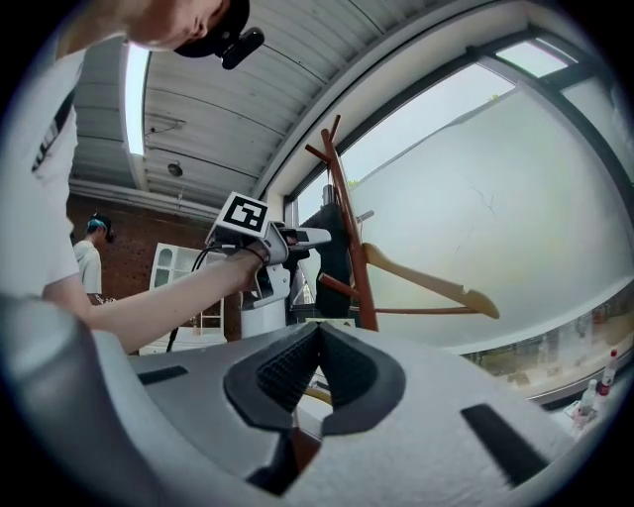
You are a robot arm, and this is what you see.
what depth is the umbrella near column 335, row 252 at
Give it in inches.
Answer: Around 12.1 inches.
Measure the straight-line distance from the spot at column 230, row 250 to the umbrella near column 335, row 252. Give it in inches.
Answer: It's about 7.7 inches.
how far away is the spot at column 306, row 122 from the camera in this shot
Give it in inches.
Answer: Roughly 44.1 inches from the viewpoint.
Is the spot at column 448, row 250 set back farther from the camera than the spot at column 352, row 185? Write 1 for yes and 0 for no.
Answer: 0
Report the depth value at the spot at column 183, row 195. Give it in inches.
Answer: Roughly 73.5 inches from the viewpoint.
